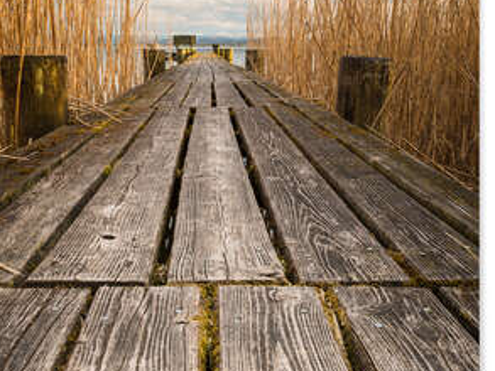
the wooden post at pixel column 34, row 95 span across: 0.6 feet.
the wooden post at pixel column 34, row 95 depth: 5.8 feet.
